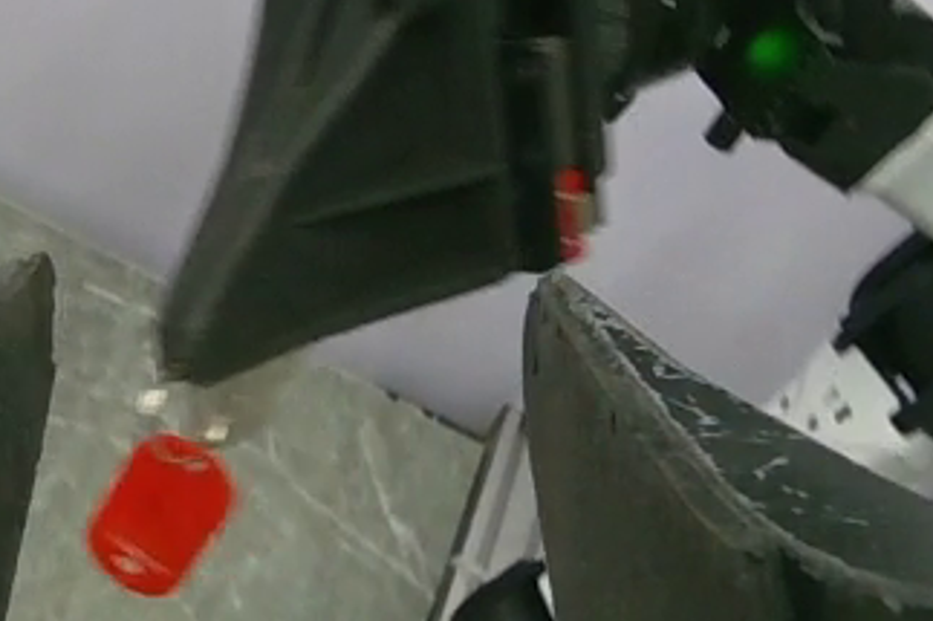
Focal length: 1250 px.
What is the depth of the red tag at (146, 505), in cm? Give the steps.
True size ≈ 2.1 cm
Edges: (113, 484), (208, 544)
Size in the image = √((208 - 113)² + (544 - 484)²) = 112 px
Distance = focal length · true size / size in the image = 1250 · 2.1 / 112 = 23.4 cm
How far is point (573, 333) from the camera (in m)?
0.12
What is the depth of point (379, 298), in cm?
25.7
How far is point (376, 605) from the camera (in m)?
0.77
